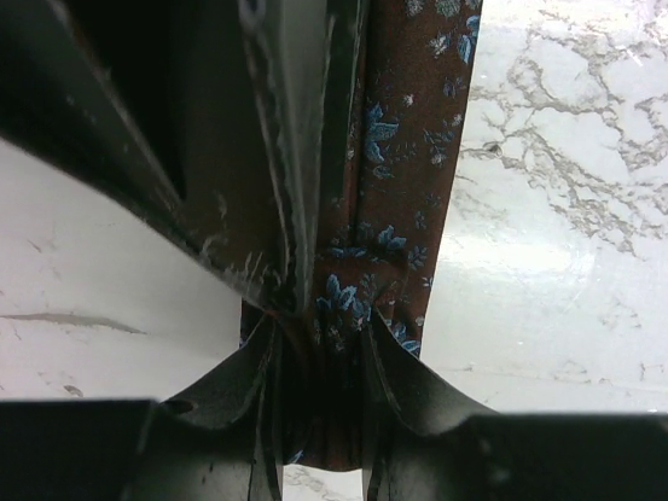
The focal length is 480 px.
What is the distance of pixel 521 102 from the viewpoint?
0.443ft

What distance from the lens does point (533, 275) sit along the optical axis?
15.2 centimetres

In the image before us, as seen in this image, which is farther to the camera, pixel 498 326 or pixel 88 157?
pixel 498 326

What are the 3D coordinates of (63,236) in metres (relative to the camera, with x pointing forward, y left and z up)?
(0.156, 0.089, 0.005)

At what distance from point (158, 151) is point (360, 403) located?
0.278 ft

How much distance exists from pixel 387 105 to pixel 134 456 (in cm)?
11.3

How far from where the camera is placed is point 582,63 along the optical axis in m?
0.131

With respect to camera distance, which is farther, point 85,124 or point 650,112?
point 650,112

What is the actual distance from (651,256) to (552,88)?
0.063m

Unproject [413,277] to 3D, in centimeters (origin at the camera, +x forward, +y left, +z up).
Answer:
(14.2, -2.4, -0.8)

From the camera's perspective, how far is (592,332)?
0.518 feet

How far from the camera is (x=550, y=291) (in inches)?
6.06

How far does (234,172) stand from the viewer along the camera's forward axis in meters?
0.066

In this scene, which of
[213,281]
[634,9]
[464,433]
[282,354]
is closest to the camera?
[464,433]

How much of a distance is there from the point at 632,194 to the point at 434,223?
0.061 m

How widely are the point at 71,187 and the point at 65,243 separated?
0.020 m

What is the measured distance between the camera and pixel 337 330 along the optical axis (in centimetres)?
12.6

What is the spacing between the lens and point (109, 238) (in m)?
0.155

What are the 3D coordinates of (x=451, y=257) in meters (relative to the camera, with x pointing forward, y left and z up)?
(0.152, -0.037, -0.002)

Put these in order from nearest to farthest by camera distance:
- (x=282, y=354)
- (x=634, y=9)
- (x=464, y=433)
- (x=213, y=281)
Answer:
(x=464, y=433) < (x=282, y=354) < (x=634, y=9) < (x=213, y=281)

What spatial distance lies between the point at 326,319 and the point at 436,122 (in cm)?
6.1

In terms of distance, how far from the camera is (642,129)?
0.136 meters
